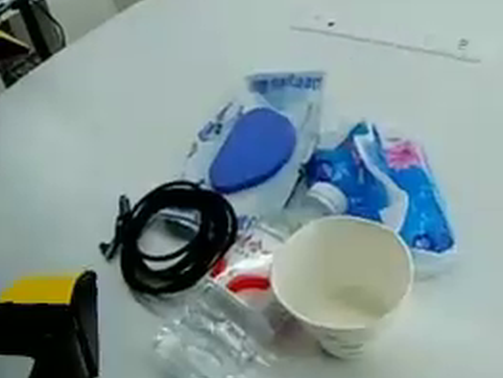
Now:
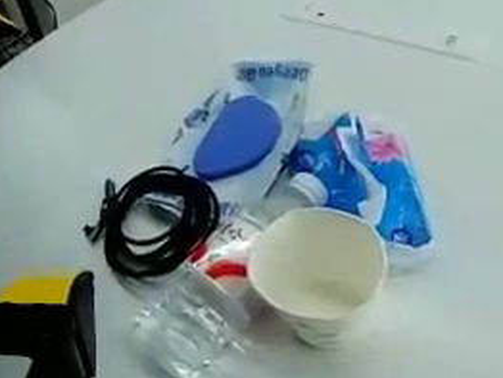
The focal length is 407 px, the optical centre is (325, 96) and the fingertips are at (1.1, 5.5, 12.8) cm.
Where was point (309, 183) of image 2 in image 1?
[328, 192]
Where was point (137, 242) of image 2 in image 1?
[154, 258]
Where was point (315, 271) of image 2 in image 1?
[338, 280]
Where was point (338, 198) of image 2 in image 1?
[359, 206]
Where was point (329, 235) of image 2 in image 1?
[351, 242]
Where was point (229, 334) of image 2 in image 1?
[252, 349]
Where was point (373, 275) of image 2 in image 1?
[399, 282]
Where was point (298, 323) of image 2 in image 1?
[323, 334]
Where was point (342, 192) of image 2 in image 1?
[362, 200]
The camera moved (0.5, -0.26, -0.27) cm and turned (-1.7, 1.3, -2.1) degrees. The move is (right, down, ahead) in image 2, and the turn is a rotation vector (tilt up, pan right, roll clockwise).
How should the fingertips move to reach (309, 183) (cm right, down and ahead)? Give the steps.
Match in image 1: (328, 192)
Lens distortion: small
Without the rotation = (328, 192) rotated by (1.7, -1.3, 2.1) degrees = (315, 179)
Disparity in x = 315 - 309 = 6 px, too small to triangulate
Depth by eye ≈ 30.1 cm
Right of the camera ≈ -1.2 cm
Down from the camera ≈ 6.6 cm
From the fingertips = (right, down, depth) - fingertips = (-1.2, 6.6, 30.1) - (1.1, 5.5, 12.8) = (-2.3, 1.1, 17.3) cm
Between the fingers? no
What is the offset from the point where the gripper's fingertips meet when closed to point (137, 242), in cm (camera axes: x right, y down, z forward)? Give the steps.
Match in image 1: (154, 258)
Lens distortion: too large to triangulate
Depth by eye ≈ 30.0 cm
Right of the camera ≈ -15.9 cm
Down from the camera ≈ 12.4 cm
From the fingertips = (right, down, depth) - fingertips = (-15.9, 12.4, 30.0) - (1.1, 5.5, 12.8) = (-17.0, 6.9, 17.2) cm
Between the fingers? no
